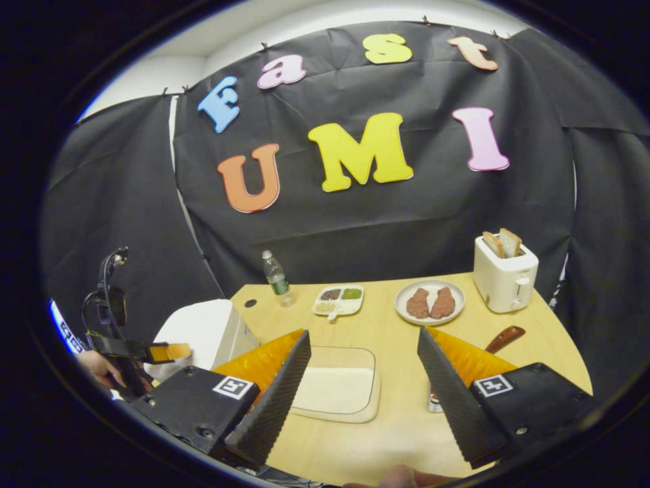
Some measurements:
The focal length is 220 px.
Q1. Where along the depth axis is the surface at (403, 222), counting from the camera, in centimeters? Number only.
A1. 77.9

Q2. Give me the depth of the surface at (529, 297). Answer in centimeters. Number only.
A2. 34.9

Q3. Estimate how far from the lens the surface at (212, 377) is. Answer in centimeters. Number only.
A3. 6.9

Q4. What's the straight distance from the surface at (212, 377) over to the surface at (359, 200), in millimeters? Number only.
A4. 803

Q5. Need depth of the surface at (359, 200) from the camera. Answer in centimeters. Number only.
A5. 80.9

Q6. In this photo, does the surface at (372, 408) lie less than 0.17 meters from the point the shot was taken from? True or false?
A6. false

